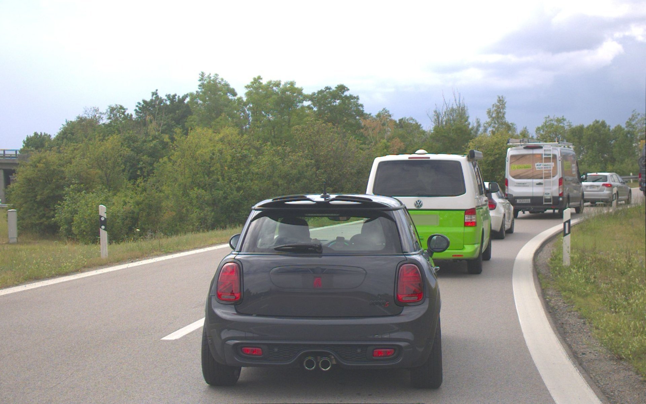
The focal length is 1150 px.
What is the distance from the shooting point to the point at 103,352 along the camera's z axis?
10368 mm

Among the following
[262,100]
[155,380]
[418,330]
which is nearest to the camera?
[418,330]

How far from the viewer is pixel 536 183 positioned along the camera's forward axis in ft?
126

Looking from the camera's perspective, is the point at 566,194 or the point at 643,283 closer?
the point at 643,283

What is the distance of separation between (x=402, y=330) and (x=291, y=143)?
54.0 m

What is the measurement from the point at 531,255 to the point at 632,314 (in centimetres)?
962

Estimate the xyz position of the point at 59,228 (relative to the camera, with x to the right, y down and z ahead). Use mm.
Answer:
(-11205, 1291, 49452)

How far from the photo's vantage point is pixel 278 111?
203 ft

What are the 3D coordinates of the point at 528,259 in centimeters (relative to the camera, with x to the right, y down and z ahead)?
(394, 115, 2190)

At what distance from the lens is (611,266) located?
19918 millimetres

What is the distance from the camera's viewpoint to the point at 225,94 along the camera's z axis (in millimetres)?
62825

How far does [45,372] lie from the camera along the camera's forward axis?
918cm

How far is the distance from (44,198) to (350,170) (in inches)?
545

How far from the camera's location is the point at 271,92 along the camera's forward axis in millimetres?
61571

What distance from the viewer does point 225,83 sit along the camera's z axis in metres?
62.0

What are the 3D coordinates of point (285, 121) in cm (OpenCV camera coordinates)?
(-189, -403, 6132)

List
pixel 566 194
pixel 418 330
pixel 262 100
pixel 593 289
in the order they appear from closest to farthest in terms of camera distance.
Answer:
1. pixel 418 330
2. pixel 593 289
3. pixel 566 194
4. pixel 262 100

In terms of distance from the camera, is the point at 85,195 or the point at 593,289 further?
the point at 85,195

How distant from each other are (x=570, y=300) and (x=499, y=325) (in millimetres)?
3234

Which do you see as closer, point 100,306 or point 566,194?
point 100,306

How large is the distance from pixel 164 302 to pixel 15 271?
608cm

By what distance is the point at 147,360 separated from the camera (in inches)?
392

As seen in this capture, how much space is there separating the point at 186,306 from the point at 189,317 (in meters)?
1.17
